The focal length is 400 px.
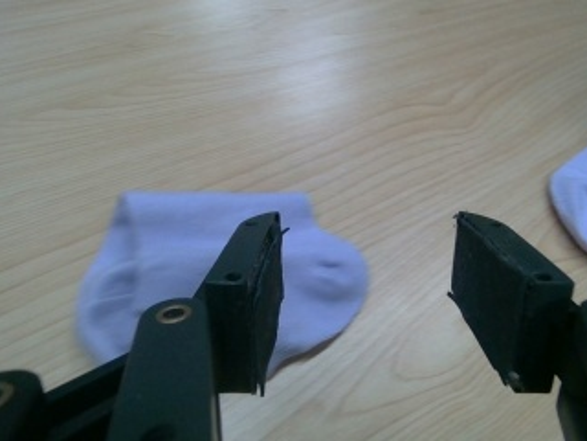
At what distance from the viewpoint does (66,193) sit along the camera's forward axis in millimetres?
217

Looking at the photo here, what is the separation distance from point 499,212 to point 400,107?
0.098m

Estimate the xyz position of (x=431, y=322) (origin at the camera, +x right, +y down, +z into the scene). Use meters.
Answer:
(0.063, 0.046, 0.176)

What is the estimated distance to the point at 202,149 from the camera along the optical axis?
9.35 inches

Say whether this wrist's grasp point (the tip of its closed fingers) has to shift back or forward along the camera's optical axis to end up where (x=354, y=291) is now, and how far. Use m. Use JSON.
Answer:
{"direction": "forward", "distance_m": 0.065}

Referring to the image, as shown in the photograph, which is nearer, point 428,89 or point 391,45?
point 428,89

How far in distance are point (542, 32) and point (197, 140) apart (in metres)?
0.313

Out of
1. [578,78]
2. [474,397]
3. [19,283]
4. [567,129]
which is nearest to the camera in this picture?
[474,397]

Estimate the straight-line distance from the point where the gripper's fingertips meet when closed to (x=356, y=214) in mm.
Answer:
101

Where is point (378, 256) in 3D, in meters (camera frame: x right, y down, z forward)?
(0.043, 0.018, 0.196)

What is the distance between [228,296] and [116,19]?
0.322 metres

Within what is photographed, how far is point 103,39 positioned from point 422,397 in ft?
1.028

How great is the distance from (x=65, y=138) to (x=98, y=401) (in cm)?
21.6

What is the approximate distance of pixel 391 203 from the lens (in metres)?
0.216

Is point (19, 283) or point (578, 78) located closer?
point (19, 283)

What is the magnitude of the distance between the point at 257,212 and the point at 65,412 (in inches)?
5.25

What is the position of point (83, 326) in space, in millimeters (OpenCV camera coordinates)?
(-81, 41, 161)

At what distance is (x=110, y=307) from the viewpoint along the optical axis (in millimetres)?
166

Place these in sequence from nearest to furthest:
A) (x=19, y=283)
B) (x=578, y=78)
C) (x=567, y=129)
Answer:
(x=19, y=283)
(x=567, y=129)
(x=578, y=78)

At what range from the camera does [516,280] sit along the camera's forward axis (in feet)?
0.230

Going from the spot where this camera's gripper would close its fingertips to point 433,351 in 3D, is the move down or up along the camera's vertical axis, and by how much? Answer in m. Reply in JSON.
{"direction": "down", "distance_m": 0.050}

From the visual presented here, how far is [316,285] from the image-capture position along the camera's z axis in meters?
0.178

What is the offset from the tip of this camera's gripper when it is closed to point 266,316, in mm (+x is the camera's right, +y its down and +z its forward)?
(-25, 13, -27)

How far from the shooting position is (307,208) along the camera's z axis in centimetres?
20.0

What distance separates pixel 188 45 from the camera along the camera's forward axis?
301mm

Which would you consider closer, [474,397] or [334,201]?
[474,397]

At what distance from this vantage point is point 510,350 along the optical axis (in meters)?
0.072
